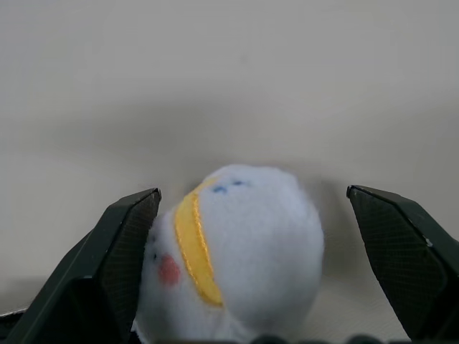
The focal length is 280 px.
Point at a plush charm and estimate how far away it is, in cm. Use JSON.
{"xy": [232, 272], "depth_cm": 7.0}
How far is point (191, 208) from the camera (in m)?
0.079
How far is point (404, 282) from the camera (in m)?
0.071
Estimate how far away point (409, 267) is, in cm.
6.9
